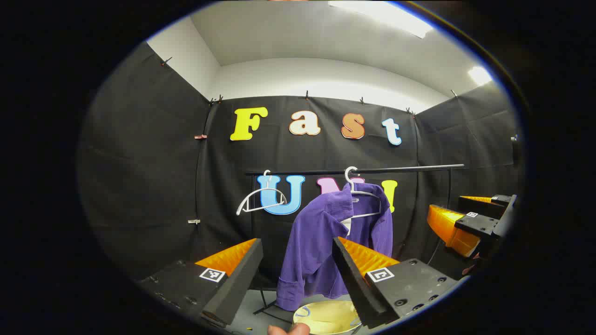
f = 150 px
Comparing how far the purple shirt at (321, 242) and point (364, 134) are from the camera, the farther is point (364, 134).
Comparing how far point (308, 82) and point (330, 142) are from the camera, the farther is point (308, 82).
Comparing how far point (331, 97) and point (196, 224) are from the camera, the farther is point (331, 97).
